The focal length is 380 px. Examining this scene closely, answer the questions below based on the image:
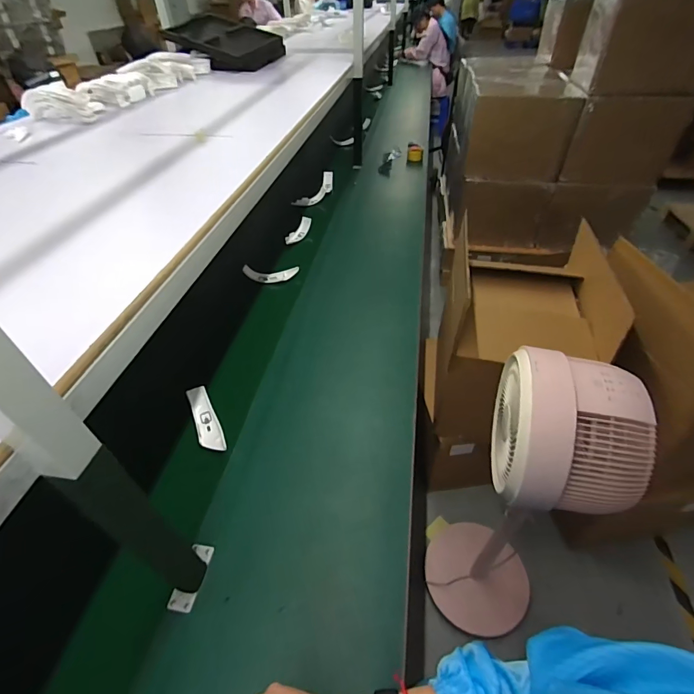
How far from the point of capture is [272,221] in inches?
62.69

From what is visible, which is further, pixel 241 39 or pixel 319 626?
pixel 241 39

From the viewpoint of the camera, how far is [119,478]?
1.416ft

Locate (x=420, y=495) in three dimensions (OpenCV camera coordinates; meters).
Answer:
(0.297, 0.601, 1.561)

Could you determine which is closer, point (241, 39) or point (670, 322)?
point (670, 322)

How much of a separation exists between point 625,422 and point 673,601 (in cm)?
127.8

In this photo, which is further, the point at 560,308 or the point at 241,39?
the point at 241,39

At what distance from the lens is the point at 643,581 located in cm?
137.0

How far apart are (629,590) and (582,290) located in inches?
43.42

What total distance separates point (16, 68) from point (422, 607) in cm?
262.5

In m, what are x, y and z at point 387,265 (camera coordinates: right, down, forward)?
(0.151, -0.304, 1.443)

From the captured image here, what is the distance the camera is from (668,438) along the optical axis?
3.708ft

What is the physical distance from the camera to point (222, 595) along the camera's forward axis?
65.5 cm

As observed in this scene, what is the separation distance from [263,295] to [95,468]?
3.313 ft

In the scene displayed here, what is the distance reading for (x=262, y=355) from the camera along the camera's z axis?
1.399 metres

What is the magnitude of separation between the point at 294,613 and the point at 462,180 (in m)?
2.324

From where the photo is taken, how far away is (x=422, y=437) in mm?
1480

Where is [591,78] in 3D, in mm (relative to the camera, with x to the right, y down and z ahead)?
(1123, -1235, 1769)

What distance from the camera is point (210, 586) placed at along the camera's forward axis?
663 millimetres

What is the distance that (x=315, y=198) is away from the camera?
6.033 ft

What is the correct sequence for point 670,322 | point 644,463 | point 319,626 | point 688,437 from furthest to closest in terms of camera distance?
point 688,437, point 670,322, point 319,626, point 644,463

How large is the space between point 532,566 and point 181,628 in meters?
1.278

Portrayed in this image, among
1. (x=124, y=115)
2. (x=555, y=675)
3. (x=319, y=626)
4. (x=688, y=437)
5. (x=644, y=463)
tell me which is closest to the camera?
(x=555, y=675)
